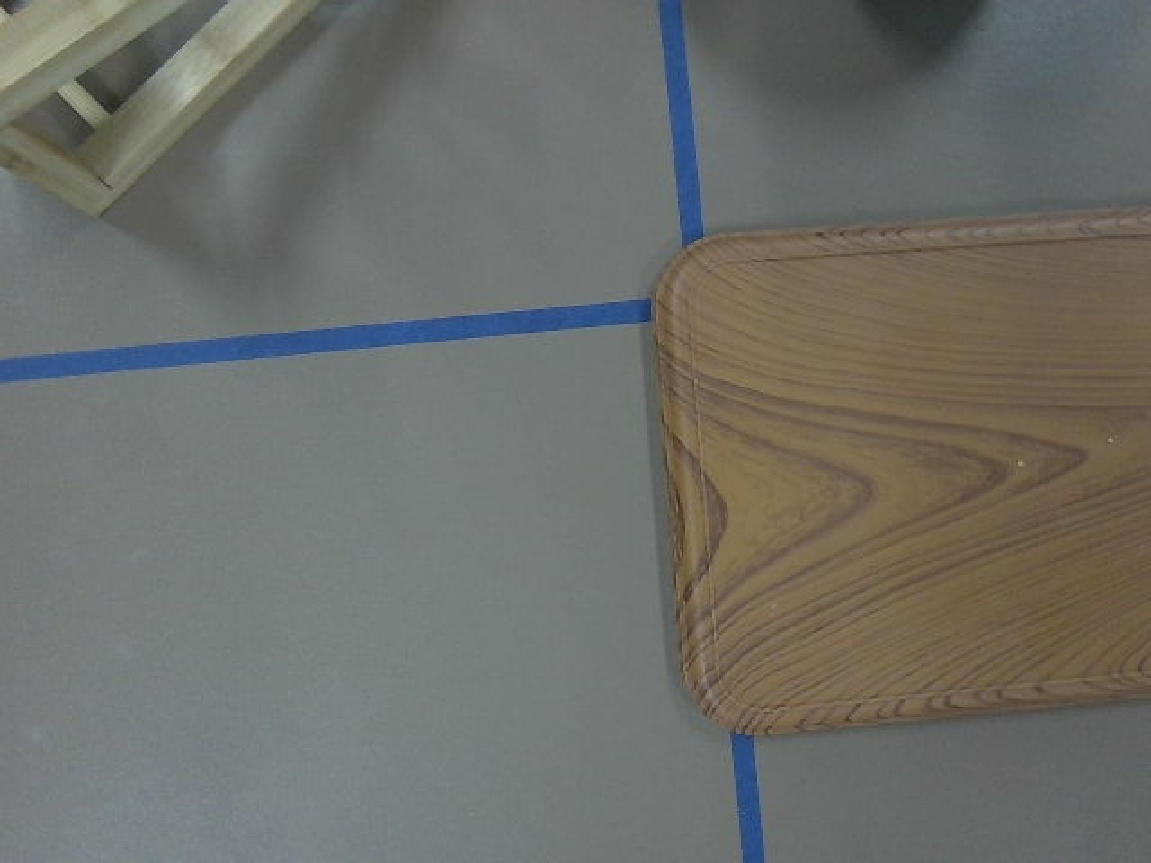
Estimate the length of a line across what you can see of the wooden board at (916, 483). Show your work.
Real size ~ 21.3 cm
Edge pixels: (900, 226), (931, 716)
Size in the image = sqrt((931 - 900)**2 + (716 - 226)**2) = 491 px
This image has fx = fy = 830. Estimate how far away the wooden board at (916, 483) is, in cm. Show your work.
Distance from the camera = focal length * real size / size in the image = 830 * 21.3 / 491 = 36.0 cm
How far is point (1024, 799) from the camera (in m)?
0.38
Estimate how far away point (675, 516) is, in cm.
36.3
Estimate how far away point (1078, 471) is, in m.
0.36
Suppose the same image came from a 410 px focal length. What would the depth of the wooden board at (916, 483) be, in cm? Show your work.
Distance from the camera = focal length * real size / size in the image = 410 * 21.3 / 491 = 17.8 cm
